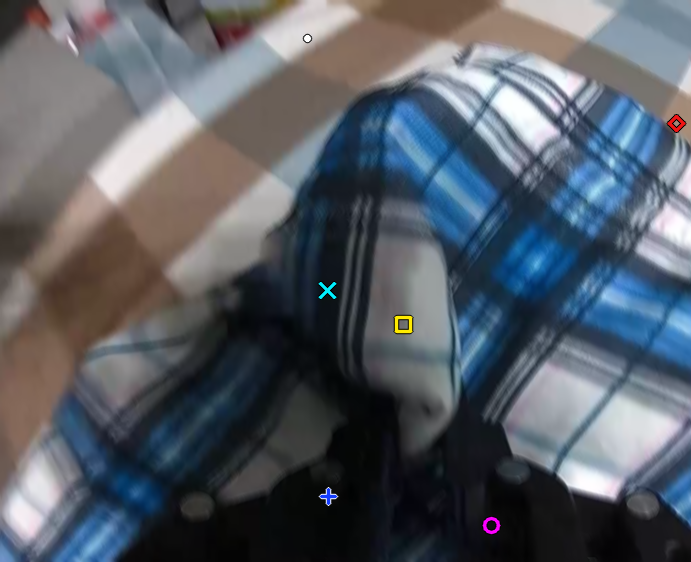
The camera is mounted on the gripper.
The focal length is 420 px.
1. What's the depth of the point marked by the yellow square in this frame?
8.9 cm.
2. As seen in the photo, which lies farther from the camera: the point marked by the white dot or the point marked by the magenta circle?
It's the point marked by the white dot.
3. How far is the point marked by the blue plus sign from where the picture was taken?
Depth: 7.3 cm.
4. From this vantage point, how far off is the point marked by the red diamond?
Somewhere near 12.5 cm.
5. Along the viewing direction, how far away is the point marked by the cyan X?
Estimated at 9.9 cm.
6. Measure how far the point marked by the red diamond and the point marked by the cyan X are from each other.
approx 15.5 cm
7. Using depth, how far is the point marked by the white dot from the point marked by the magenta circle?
They're about 20.3 cm apart.
